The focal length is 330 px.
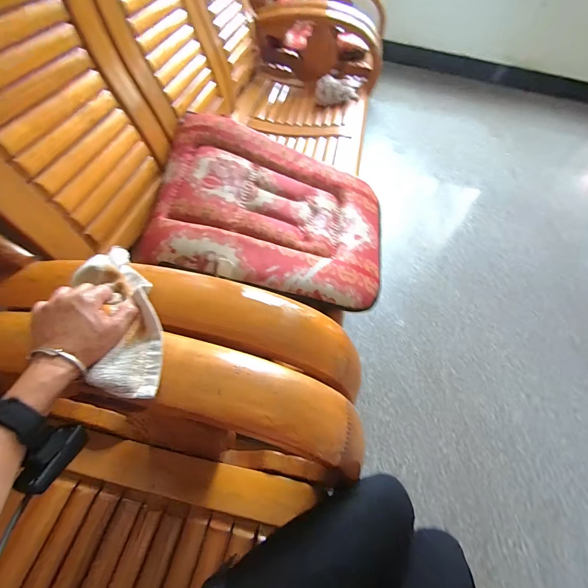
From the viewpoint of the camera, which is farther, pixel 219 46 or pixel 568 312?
pixel 568 312

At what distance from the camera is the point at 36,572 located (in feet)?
1.636

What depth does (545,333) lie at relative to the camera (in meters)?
1.365

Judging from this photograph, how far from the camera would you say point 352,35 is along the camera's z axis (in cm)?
171.8

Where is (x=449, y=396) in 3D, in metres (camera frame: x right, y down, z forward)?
(0.520, 0.343, 1.110)

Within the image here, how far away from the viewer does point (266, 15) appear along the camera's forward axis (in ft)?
5.523

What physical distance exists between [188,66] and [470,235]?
1.431m

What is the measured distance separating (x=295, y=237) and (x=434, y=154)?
69.35 inches

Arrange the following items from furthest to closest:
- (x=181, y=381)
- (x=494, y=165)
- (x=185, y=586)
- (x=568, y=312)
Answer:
(x=494, y=165)
(x=568, y=312)
(x=185, y=586)
(x=181, y=381)

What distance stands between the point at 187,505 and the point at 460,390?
3.117ft

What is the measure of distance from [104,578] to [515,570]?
947mm

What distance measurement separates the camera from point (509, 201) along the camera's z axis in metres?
1.886

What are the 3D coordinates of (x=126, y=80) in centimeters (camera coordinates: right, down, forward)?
(-41.4, -52.8, 82.1)

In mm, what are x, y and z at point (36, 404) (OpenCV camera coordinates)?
(-262, 112, 337)

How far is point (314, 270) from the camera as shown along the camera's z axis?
0.772 m

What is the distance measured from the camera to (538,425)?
1073 millimetres

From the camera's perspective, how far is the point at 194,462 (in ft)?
1.908

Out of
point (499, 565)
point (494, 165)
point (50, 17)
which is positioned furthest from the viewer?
point (494, 165)

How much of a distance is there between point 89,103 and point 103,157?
11.1cm

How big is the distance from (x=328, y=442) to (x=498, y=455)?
2.885ft

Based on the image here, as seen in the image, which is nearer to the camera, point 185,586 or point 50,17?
point 185,586

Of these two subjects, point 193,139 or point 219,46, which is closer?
point 193,139

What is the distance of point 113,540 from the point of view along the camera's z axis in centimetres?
53.0
